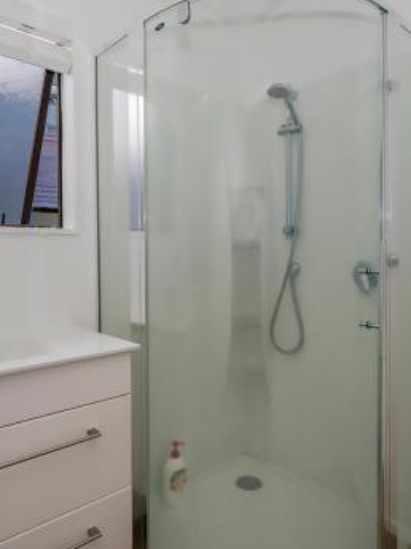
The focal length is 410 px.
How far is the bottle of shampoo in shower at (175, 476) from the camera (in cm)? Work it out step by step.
Endpoints: (175, 439), (175, 503)
Physical size ≈ 23.6 cm
Size in the image = 503 − 439 = 64 px
Depth = focal length × physical size / size in the image = 410 × 23.6 / 64 = 151.2 cm
